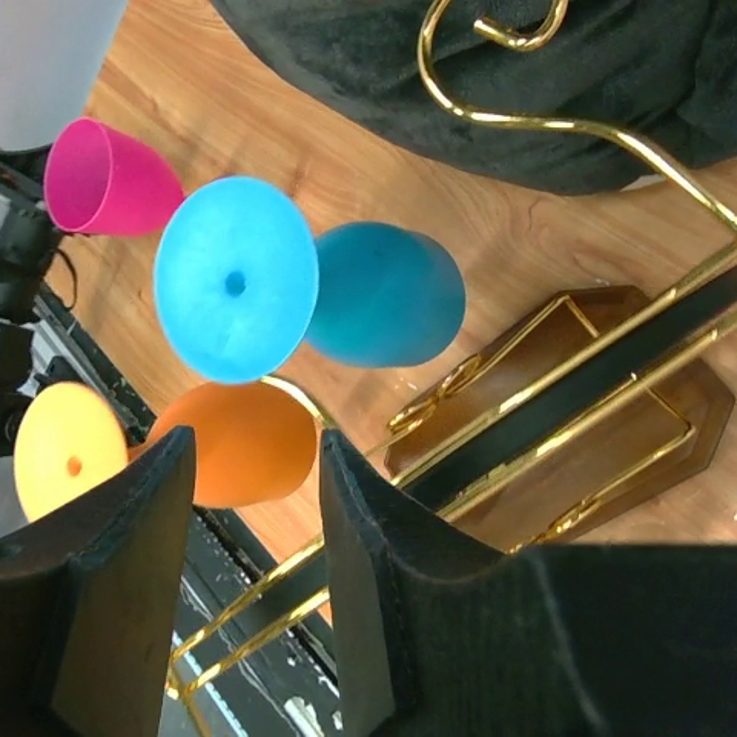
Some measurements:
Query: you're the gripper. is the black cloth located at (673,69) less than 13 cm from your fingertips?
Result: Nope
